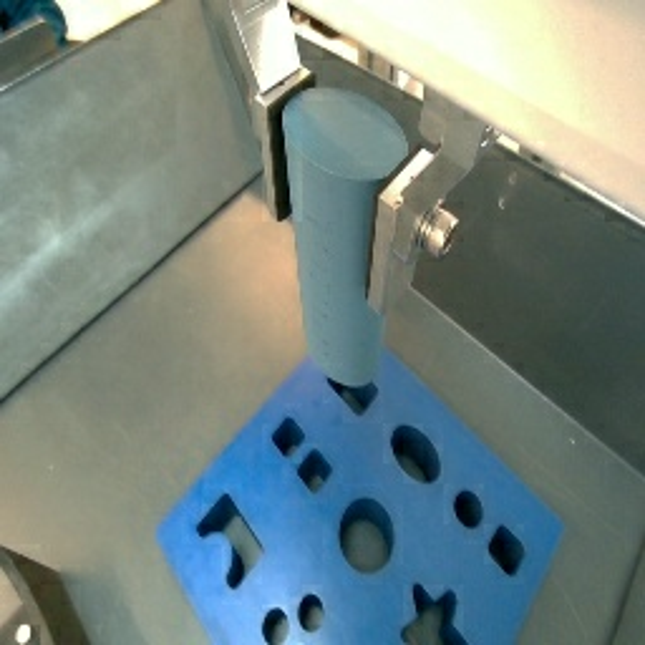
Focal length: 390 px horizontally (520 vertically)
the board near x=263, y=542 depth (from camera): 30.2 centimetres.
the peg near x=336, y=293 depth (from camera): 14.3 centimetres.
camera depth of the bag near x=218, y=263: Not in frame.
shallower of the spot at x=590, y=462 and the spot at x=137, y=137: The spot at x=590, y=462.
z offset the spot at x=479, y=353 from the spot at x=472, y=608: 14.8 centimetres.
